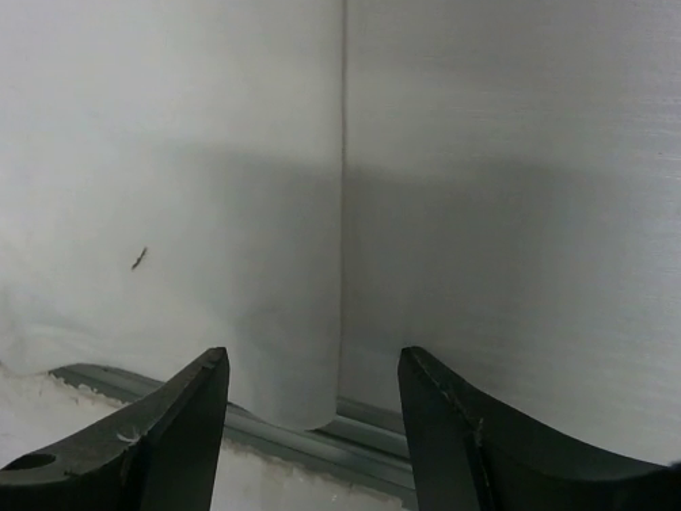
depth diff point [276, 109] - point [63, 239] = -2 inches
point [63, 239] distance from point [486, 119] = 6 inches
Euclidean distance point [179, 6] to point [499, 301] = 4 inches
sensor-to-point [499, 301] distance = 5 inches
